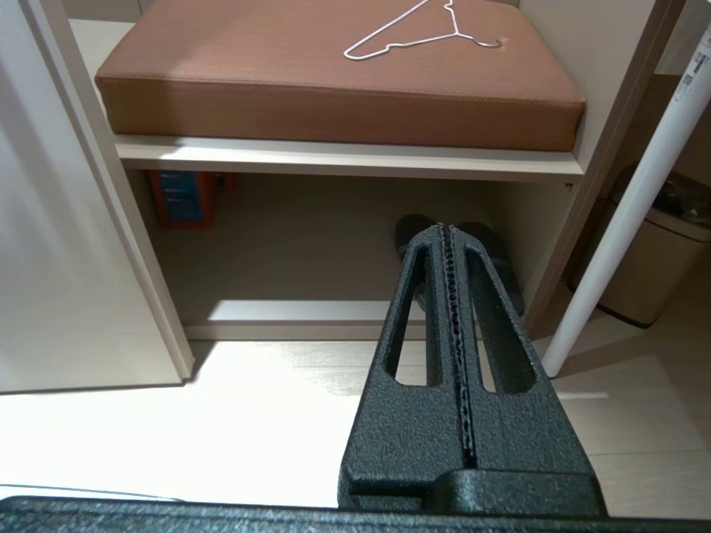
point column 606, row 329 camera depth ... 101.0 centimeters.
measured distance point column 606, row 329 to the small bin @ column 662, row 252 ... 21.1 centimeters.
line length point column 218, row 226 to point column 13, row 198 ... 52.2 centimeters.
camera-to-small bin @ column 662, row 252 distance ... 89.2 centimeters.
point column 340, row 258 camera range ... 106.1 centimeters.
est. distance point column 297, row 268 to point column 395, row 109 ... 46.2 centimeters.
